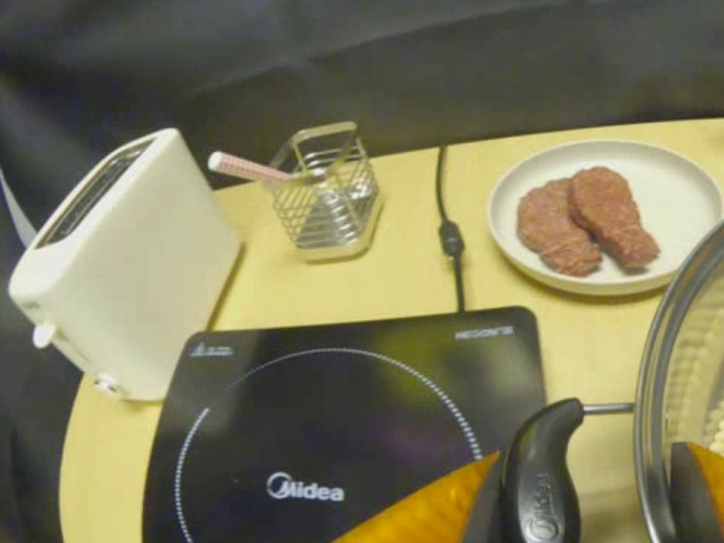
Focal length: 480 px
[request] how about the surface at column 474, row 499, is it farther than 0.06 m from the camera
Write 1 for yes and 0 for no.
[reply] 1
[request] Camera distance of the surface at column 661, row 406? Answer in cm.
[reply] 11.6 cm
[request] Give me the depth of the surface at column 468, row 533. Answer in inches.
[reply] 3.9 in
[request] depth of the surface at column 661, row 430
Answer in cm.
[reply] 11.1 cm
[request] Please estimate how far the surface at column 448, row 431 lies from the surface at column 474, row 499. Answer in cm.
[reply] 13.9 cm
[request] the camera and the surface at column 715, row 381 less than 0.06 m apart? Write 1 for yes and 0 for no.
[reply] 0
